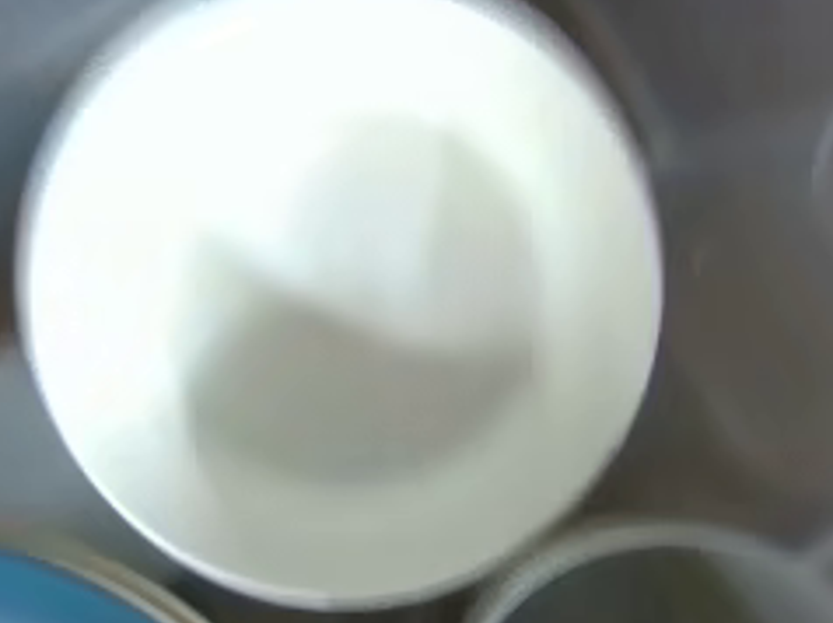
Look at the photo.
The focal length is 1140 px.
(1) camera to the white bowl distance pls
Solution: 24.7 cm.
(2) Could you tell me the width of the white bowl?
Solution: 12.3 cm.
